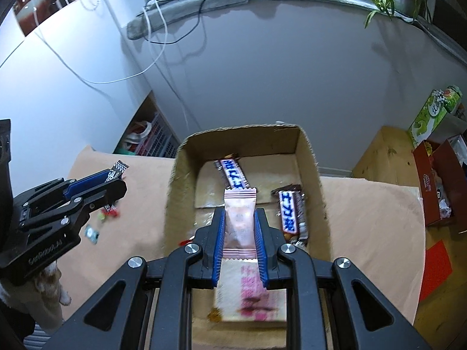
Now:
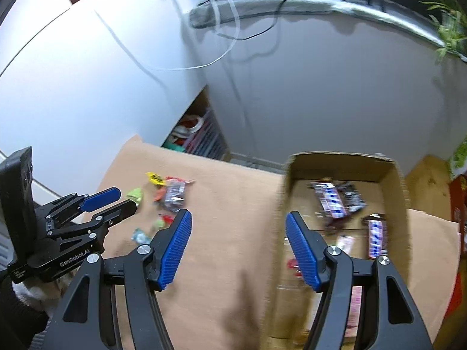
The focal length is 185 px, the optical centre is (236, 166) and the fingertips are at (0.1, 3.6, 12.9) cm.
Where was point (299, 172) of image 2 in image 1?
[204, 154]
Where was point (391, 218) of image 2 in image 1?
[307, 188]
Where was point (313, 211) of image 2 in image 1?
[218, 188]
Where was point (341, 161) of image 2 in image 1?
[239, 136]
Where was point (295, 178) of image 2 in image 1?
[202, 160]
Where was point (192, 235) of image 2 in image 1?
[124, 223]
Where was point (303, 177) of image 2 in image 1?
[210, 158]
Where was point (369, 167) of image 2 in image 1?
[275, 138]
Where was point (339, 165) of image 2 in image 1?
[240, 140]
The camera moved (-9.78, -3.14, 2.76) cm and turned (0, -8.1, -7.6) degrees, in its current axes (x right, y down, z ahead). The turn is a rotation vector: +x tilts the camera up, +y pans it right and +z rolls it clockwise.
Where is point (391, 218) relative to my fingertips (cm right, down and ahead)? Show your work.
In image 1: (307, 188)
Lens distortion: too large to triangulate
Estimated depth ~ 18.3 cm
Right of the camera ~ 21.6 cm
Down from the camera ~ 7.3 cm
Offset = (right, down, depth) - fingertips = (21.6, 7.3, 18.3) - (0.1, 3.6, 12.9) = (21.5, 3.7, 5.4) cm
Between the fingers? no
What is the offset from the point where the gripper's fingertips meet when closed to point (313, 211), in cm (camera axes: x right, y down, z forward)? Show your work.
In image 1: (218, 188)
Lens distortion: too large to triangulate
Estimated depth ~ 23.7 cm
Right of the camera ~ 10.7 cm
Down from the camera ~ 6.2 cm
Offset = (right, down, depth) - fingertips = (10.7, 6.2, 23.7) - (0.1, 3.6, 12.9) = (10.6, 2.6, 10.8) cm
Between the fingers? no
